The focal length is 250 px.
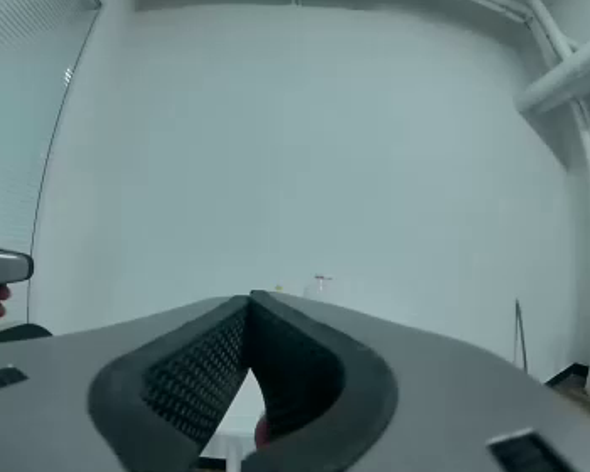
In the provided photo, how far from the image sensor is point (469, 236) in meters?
1.323

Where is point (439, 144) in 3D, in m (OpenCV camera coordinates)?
(0.833, -0.477, 1.310)

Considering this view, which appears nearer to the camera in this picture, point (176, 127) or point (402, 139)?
point (176, 127)

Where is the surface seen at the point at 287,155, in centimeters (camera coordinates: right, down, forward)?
(-3.2, -38.2, 118.3)

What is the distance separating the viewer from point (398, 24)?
130.7 centimetres

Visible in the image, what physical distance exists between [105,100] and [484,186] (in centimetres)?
224.4

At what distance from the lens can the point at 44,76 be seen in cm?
61.6

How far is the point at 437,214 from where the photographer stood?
51.00 inches

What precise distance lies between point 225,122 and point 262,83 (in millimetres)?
304

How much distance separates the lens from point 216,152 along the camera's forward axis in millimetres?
1131

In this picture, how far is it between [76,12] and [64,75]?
35.0 centimetres

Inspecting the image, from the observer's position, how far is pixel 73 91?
0.810 m

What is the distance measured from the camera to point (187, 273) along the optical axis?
110.4 centimetres

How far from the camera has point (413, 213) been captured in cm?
127.4

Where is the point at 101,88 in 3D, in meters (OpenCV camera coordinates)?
(-1.090, -0.785, 1.017)

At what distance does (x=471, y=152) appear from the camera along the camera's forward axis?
1343 mm

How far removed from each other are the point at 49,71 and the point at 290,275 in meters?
1.431

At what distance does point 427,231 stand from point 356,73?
37.29 inches

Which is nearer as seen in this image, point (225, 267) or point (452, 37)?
point (225, 267)

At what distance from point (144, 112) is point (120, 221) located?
1.934ft
